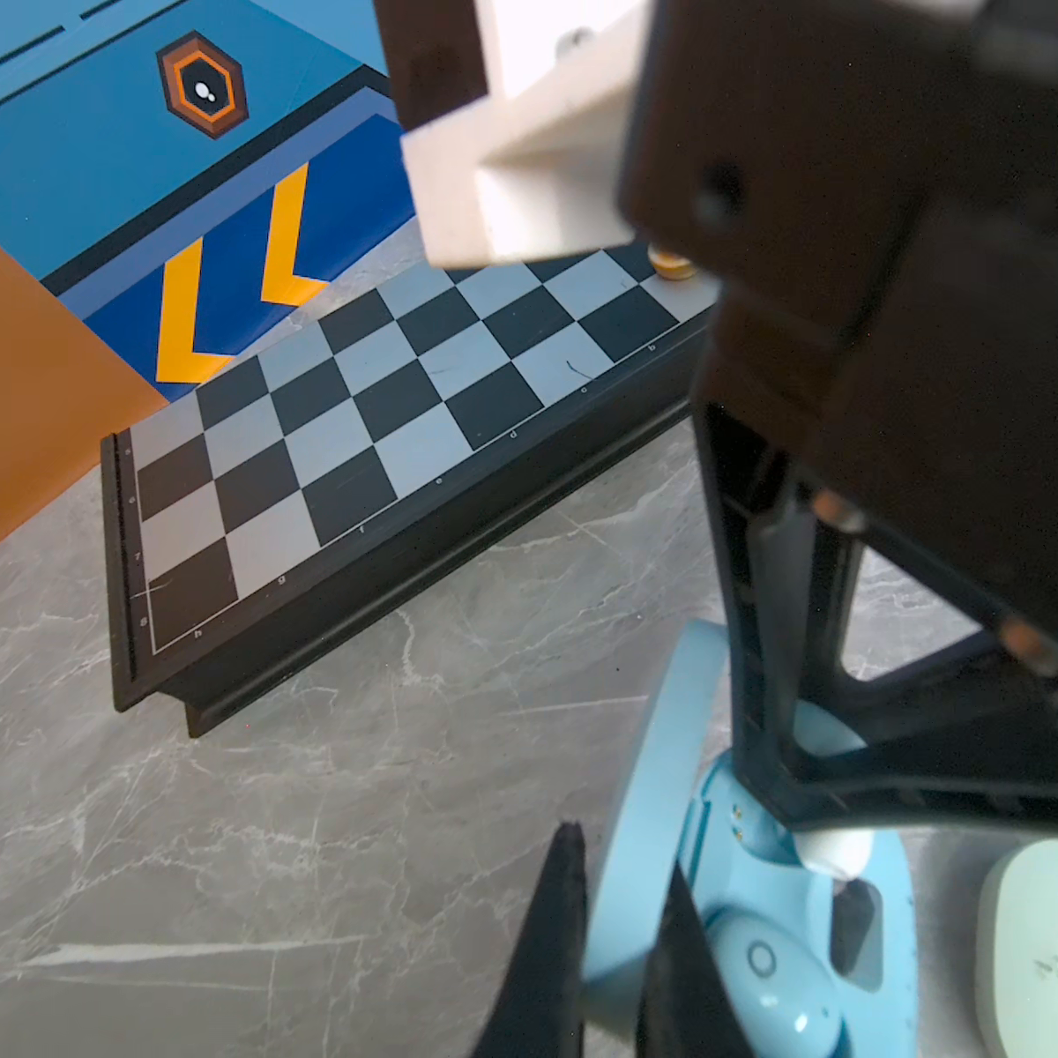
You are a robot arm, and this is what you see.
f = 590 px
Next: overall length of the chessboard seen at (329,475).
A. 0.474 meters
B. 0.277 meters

B.

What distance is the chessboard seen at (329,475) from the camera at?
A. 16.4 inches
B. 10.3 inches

B.

